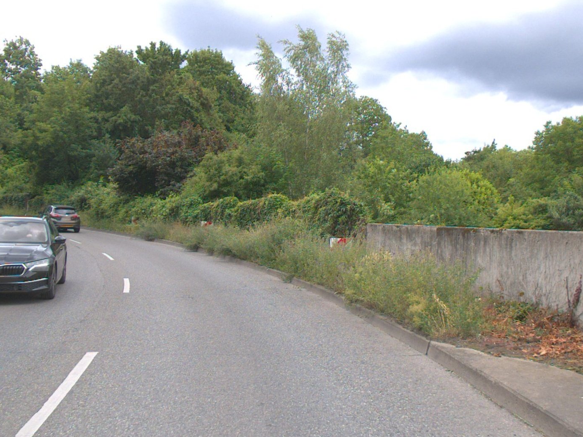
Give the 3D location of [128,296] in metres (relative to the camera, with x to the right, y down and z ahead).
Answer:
(-3.15, 1.43, 13.23)

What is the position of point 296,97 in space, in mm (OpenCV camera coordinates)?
(275, -6189, 36638)

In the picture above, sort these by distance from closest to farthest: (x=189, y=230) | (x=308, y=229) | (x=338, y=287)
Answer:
1. (x=338, y=287)
2. (x=308, y=229)
3. (x=189, y=230)

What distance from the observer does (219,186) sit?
110ft

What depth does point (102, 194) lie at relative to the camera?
46112mm

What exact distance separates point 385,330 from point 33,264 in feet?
22.4

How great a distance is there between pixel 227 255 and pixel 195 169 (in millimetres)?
16684

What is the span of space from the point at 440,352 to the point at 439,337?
10.6 inches

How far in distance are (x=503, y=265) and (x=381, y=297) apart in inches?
70.5

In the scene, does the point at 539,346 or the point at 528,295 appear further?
the point at 528,295

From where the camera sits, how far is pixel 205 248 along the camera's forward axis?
2495 cm

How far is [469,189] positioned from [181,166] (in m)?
16.5

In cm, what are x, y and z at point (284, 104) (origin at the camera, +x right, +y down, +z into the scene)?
(-39, -582, 3660)

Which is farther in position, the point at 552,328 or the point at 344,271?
the point at 344,271

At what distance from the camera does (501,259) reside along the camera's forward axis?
386 inches

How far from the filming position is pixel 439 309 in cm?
809

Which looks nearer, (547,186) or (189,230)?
(189,230)

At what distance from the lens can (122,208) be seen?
1673 inches

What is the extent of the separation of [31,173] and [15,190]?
169 inches

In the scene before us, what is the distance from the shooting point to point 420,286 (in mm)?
9157

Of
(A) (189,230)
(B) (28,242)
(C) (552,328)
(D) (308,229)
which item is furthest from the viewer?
(A) (189,230)

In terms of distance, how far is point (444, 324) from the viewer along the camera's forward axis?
7.89m

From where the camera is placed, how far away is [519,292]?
9191 millimetres
